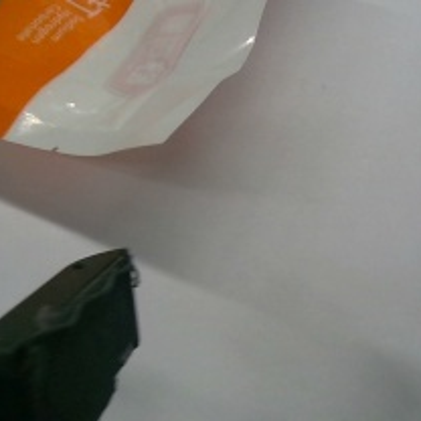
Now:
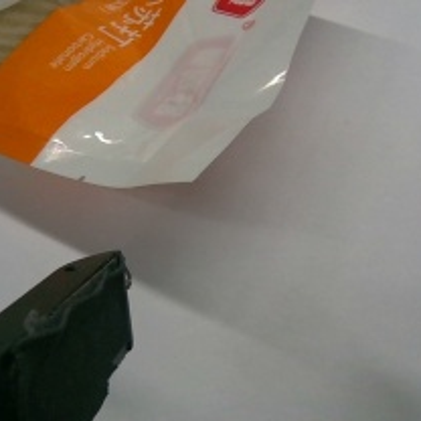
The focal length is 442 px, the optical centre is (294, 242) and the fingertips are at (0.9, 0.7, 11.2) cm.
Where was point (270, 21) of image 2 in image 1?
out of view
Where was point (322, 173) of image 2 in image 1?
[300, 138]
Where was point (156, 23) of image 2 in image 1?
out of view
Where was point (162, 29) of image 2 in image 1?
out of view
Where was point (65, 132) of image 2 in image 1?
[36, 105]
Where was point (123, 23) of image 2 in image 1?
out of view
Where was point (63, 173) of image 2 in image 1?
[35, 144]
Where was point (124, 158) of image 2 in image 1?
[96, 127]
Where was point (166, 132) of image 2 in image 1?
[138, 100]
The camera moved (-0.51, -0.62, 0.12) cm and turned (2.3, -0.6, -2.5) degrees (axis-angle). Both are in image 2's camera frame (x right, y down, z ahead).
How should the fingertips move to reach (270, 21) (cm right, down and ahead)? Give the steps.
Same point in image 1: out of view, so can't triangulate
Estimated depth: about 15.1 cm
Right of the camera = (x - centre x) * depth / focal length = (270 - 294) * 15.1 / 442 = -0.8 cm
Down from the camera = (y - centre y) * depth / focal length = (21 - 242) * 15.1 / 442 = -7.5 cm
From the fingertips = (right, down, depth) - fingertips = (-0.8, -7.5, 15.1) - (0.9, 0.7, 11.2) = (-1.7, -8.2, 3.9) cm
Between the fingers? no
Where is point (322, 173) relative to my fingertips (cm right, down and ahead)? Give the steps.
Same point in image 1: (300, 138)
Lens distortion: small
Corrected for the turn = (300, 138) rotated by (-2.3, 0.6, 2.5) degrees = (309, 157)
Disparity in y = 157 - 173 = -16 px
Pixels from centre = 157 - 242 = -85 px
Depth = (focal length * move down - pixels from centre * move ahead) / disparity = (442 * (-0.62) - (-85) * 0.12) / (-16) = (-274.04 - (-10.2)) / (-16) = -263.84 / (-16) = 16.5 cm
Right of the camera = (x - centre x) * depth / focal length = (322 - 294) * 16.5 / 442 = 1.0 cm
Down from the camera = (y - centre y) * depth / focal length = (173 - 242) * 16.5 / 442 = -2.6 cm
From the fingertips = (right, down, depth) - fingertips = (1.0, -2.6, 16.5) - (0.9, 0.7, 11.2) = (0.1, -3.3, 5.3) cm
Between the fingers? no
